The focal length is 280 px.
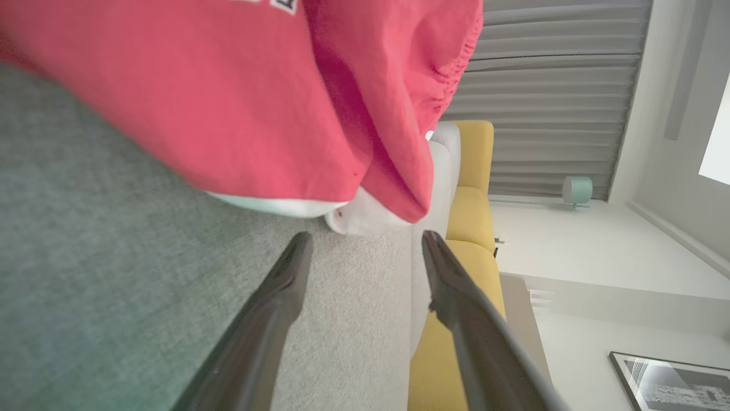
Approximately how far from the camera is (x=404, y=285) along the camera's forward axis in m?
0.349

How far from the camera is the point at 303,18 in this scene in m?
0.074

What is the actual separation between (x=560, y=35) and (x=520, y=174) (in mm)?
1517

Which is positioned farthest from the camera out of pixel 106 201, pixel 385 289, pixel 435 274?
pixel 385 289

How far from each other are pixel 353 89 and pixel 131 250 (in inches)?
3.13

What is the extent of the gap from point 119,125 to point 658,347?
8.285ft

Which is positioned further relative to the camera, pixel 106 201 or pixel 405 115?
pixel 405 115

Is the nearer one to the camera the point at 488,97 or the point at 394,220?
the point at 394,220

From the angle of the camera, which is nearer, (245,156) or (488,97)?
(245,156)

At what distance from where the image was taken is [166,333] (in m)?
0.079

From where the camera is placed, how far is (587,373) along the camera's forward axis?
4.812 feet

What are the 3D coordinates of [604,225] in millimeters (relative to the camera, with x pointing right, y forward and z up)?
(2301, 2603, -70)

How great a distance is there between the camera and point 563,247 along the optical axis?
2.226 m

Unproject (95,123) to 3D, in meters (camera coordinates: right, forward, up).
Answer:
(-0.060, 0.059, 0.021)

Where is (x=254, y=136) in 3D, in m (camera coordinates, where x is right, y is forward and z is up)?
(-0.030, 0.074, 0.022)

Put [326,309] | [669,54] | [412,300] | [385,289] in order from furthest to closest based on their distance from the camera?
[669,54]
[412,300]
[385,289]
[326,309]

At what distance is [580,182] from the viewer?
279.7cm

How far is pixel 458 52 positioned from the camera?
0.137m

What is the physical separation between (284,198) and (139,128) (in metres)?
0.039

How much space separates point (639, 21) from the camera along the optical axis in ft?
8.457

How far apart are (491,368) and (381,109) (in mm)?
79

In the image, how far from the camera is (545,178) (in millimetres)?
3368

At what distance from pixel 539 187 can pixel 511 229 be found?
4.172 feet
